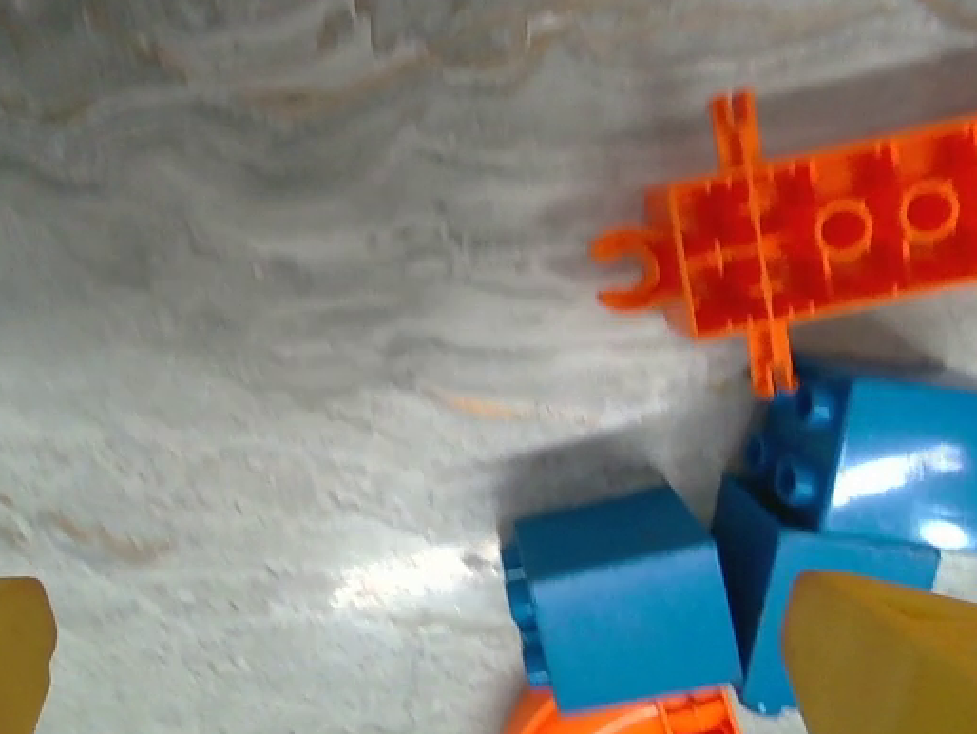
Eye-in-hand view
Question: The blue plastic brick @ (x=614, y=582) — how wide is it in reality in millimetres?
Answer: Just about 41 mm.

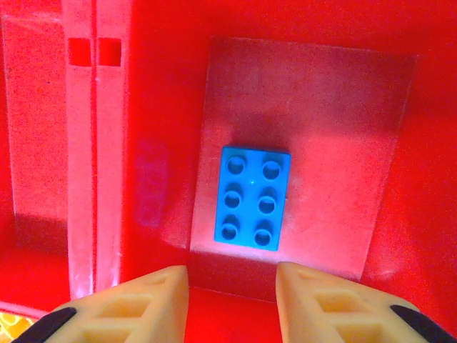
Question: The small blue plastic brick @ (x=254, y=175) — how wide is it in reality in millimetres?
Answer: Just about 31 mm.

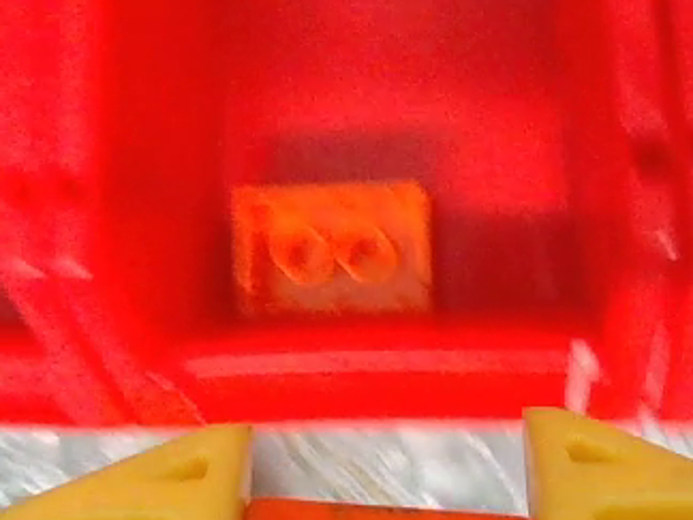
Question: The orange brick @ (x=317, y=247) — how wide is it in reality in millimetres?
Answer: Just about 32 mm.

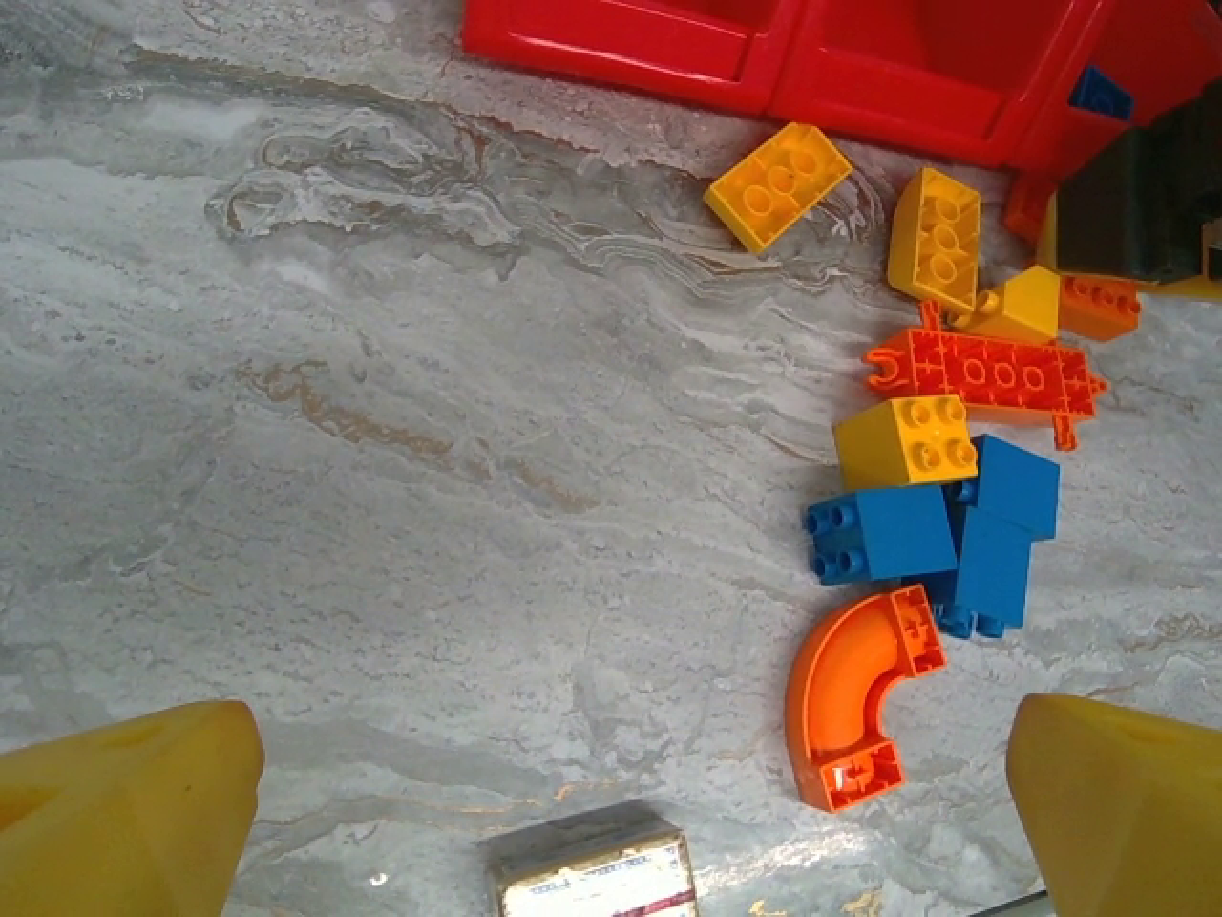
Question: The yellow square brick @ (x=936, y=228) — how wide is it in reality in millimetres?
Answer: Just about 37 mm.

